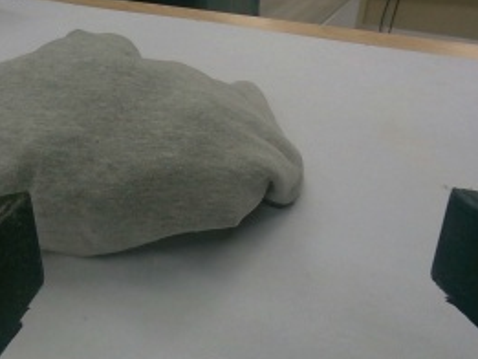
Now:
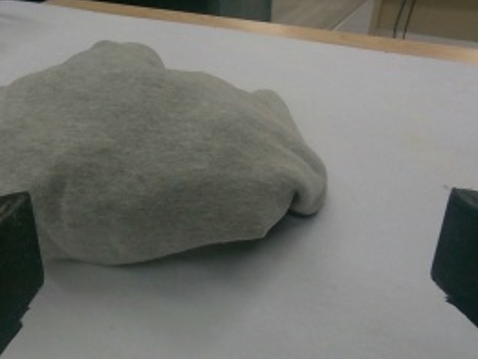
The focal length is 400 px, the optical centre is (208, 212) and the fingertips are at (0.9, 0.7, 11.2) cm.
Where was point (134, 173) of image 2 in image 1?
[104, 161]
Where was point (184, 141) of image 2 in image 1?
[154, 130]
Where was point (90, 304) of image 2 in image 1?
[64, 295]
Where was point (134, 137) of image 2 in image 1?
[104, 126]
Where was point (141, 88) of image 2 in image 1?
[112, 77]
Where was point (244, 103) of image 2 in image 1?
[218, 92]
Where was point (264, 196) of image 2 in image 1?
[236, 185]
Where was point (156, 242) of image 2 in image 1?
[128, 231]
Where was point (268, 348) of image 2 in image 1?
[241, 336]
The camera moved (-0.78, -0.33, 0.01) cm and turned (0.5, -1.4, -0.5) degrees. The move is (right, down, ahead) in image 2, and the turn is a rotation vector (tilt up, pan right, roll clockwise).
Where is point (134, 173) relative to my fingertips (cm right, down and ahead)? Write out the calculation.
Match in image 1: (104, 161)
Lens distortion: small
Without the rotation = (104, 161) rotated by (-0.5, 1.4, 0.5) degrees = (115, 164)
Parallax in x = 115 - 134 = -19 px
Pixels from centre = 115 - 208 = -93 px
Depth = (focal length * move right - pixels from centre * move ahead) / parallax = (400 * (-0.78) - (-93) * 0.01) / (-19) = (-312 - (-0.93)) / (-19) = -311.07 / (-19) = 16.4 cm
Right of the camera = (x - centre x) * depth / focal length = (134 - 208) * 16.4 / 400 = -3.0 cm
Down from the camera = (y - centre y) * depth / focal length = (173 - 212) * 16.4 / 400 = -1.6 cm
Offset = (right, down, depth) - fingertips = (-3.0, -1.6, 16.4) - (0.9, 0.7, 11.2) = (-3.9, -2.3, 5.2) cm
Is that point where the fingertips would close? no
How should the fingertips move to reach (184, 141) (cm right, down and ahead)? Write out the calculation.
Match in image 1: (154, 130)
Lens distortion: small
Without the rotation = (154, 130) rotated by (-0.5, 1.4, 0.5) degrees = (165, 133)
Parallax in x = 165 - 184 = -19 px
Pixels from centre = 165 - 208 = -43 px
Depth = (focal length * move right - pixels from centre * move ahead) / parallax = (400 * (-0.78) - (-43) * 0.01) / (-19) = (-312 - (-0.43)) / (-19) = -311.57 / (-19) = 16.4 cm
Right of the camera = (x - centre x) * depth / focal length = (184 - 208) * 16.4 / 400 = -1.0 cm
Down from the camera = (y - centre y) * depth / focal length = (141 - 212) * 16.4 / 400 = -2.9 cm
Offset = (right, down, depth) - fingertips = (-1.0, -2.9, 16.4) - (0.9, 0.7, 11.2) = (-1.9, -3.6, 5.2) cm
Is that point where the fingertips would close? no
